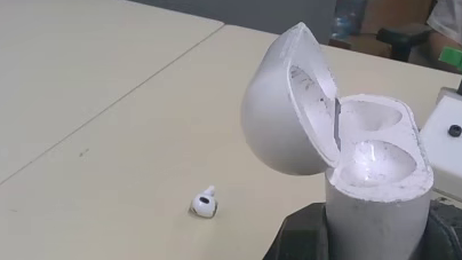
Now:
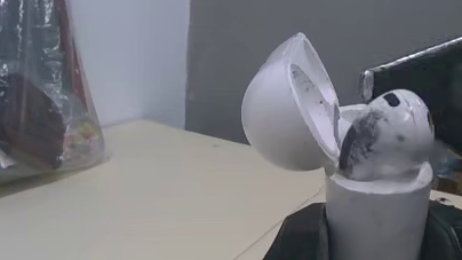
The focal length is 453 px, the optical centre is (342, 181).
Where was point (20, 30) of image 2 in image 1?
out of view
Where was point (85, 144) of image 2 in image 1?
out of view
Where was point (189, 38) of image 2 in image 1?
out of view
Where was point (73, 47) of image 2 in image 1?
out of view
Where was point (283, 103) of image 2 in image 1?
moved
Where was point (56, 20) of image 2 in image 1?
out of view
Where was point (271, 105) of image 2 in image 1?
moved
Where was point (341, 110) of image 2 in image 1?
on the gripper
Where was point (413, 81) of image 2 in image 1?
on the gripper
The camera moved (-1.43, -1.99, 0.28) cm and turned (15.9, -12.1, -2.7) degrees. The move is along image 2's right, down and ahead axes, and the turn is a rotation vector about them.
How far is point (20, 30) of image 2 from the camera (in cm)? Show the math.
In image 1: out of view, so can't triangulate
Depth ≈ 50.5 cm
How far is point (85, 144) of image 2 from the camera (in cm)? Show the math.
In image 1: out of view, so can't triangulate
Depth ≈ 54.3 cm
